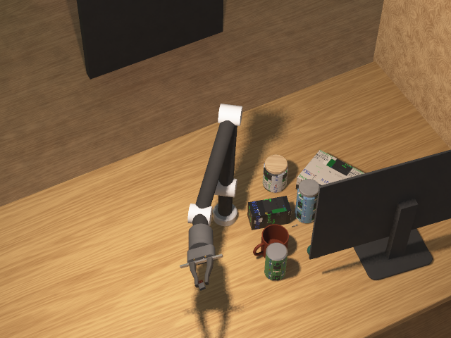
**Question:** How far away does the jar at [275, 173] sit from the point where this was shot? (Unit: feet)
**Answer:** 10.7 feet

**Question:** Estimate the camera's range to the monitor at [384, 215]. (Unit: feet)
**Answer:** 9.8 feet

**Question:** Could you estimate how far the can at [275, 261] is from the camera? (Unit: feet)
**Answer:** 10.0 feet

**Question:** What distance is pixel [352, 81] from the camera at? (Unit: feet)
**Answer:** 12.0 feet

